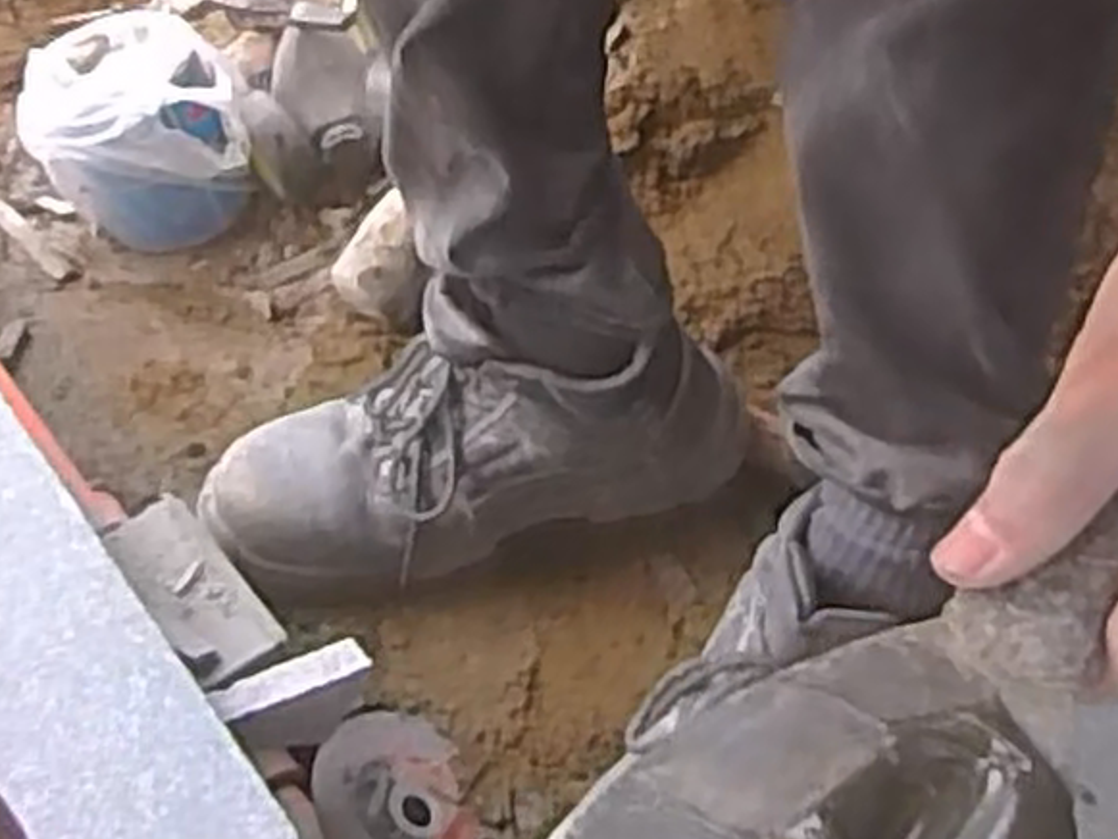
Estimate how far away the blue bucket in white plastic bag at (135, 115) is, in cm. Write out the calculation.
Edge pixels: (143, 8), (143, 254)
Real span ≈ 17.1 cm
Span in the image = 254 − 8 = 246 px
Focal length ≈ 1400 px
Depth = focal length × real span / span in the image = 1400 × 17.1 / 246 = 97.3 cm
